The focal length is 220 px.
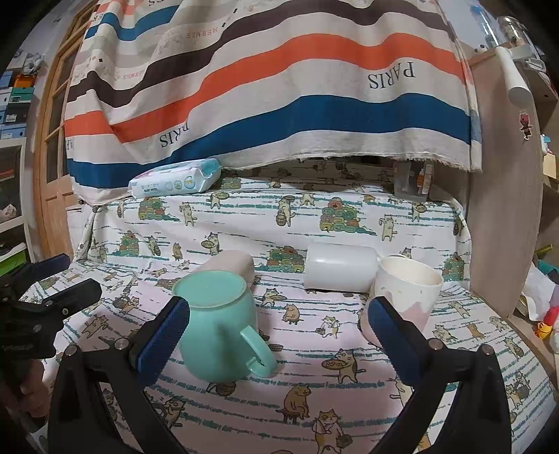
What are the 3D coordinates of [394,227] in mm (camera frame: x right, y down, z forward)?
(217, -15, 365)

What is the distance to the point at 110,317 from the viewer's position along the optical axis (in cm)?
22.7

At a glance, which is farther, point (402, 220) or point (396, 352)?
point (402, 220)

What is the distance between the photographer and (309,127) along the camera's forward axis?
1.030ft

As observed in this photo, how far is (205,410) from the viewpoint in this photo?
13.1 centimetres

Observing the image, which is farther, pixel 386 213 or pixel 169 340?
pixel 386 213

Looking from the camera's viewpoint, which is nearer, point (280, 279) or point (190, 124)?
point (280, 279)

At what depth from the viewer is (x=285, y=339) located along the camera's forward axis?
0.756ft

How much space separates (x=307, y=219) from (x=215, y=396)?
308 mm

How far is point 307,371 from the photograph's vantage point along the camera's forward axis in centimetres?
18.2

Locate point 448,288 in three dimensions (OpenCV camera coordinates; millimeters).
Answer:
(360, 112, 341)

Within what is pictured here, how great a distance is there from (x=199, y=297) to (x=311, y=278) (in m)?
0.185

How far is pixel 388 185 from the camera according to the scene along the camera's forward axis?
1.460 ft

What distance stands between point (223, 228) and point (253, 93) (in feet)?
0.904

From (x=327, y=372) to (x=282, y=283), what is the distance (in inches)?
7.76

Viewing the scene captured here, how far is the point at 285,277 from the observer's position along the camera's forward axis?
386 mm

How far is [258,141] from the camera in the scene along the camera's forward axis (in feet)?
1.296

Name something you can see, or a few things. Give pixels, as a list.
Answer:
- wooden door [52,140]
